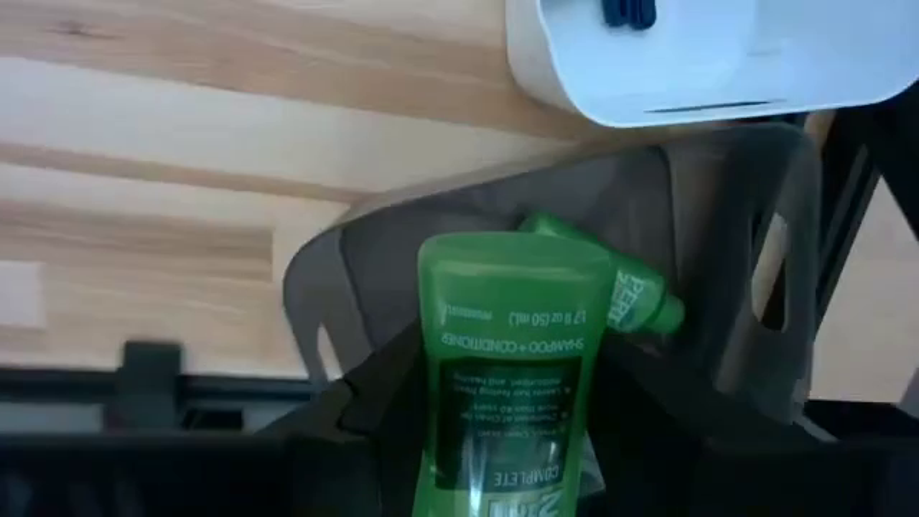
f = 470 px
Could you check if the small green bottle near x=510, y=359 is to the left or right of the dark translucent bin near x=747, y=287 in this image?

left

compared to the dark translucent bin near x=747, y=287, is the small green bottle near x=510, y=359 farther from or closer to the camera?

closer

